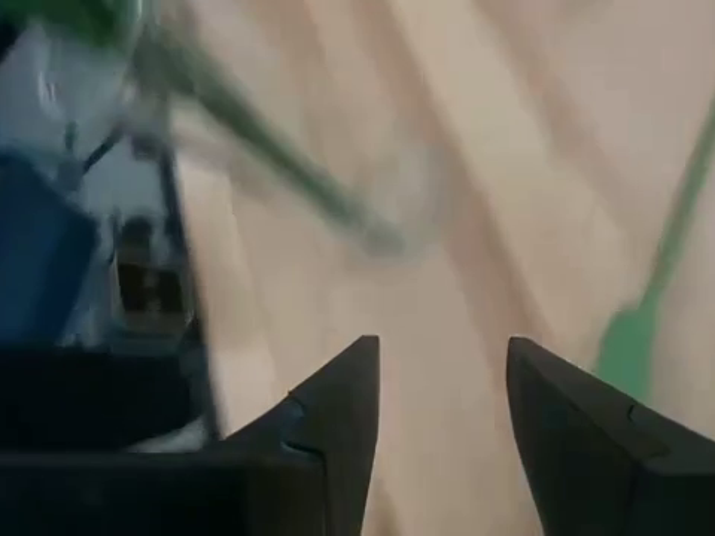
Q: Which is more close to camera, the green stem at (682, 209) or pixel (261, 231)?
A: the green stem at (682, 209)
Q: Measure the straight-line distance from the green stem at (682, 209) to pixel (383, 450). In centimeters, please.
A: 15.8 centimetres
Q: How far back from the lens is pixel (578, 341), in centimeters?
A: 17.6 centimetres
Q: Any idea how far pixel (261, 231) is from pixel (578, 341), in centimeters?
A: 18.9 centimetres
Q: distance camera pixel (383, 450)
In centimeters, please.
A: 21.6 centimetres
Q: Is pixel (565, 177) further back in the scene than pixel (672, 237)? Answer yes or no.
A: yes
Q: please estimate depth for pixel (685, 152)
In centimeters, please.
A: 16.8 centimetres
